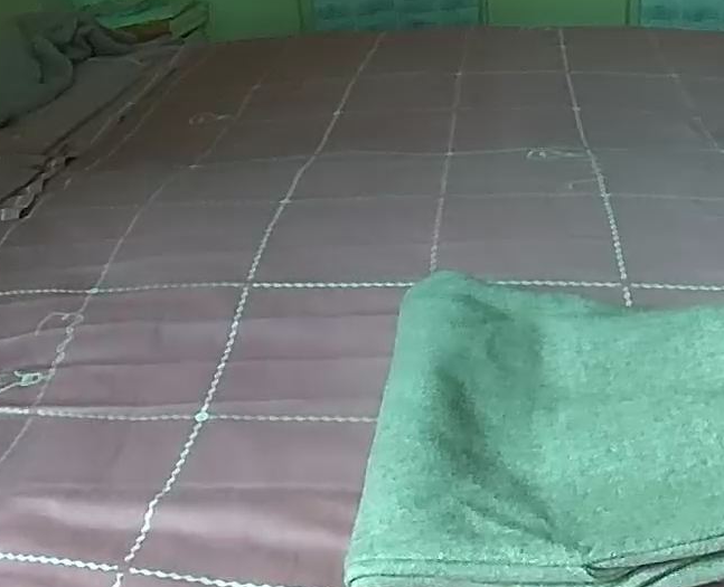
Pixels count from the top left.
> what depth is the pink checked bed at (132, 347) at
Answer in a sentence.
Looking through the camera, the pink checked bed at (132, 347) is about 25.8 inches away.
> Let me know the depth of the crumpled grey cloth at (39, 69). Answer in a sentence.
Measured from the camera, the crumpled grey cloth at (39, 69) is 48.6 inches away.
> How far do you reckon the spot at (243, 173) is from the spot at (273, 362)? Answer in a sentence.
A straight line from the spot at (243, 173) to the spot at (273, 362) would be 13.6 inches long.
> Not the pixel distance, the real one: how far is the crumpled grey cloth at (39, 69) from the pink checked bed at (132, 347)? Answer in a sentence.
Measured in 3D, the distance from the crumpled grey cloth at (39, 69) to the pink checked bed at (132, 347) is 30.7 inches.
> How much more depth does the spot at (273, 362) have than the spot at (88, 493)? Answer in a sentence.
The spot at (273, 362) is farther from the camera than the spot at (88, 493) by 3.8 inches.
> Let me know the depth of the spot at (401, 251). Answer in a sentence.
From where the picture was taken, the spot at (401, 251) is about 28.0 inches away.
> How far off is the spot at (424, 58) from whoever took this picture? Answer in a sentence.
In this image, the depth of the spot at (424, 58) is roughly 48.0 inches.
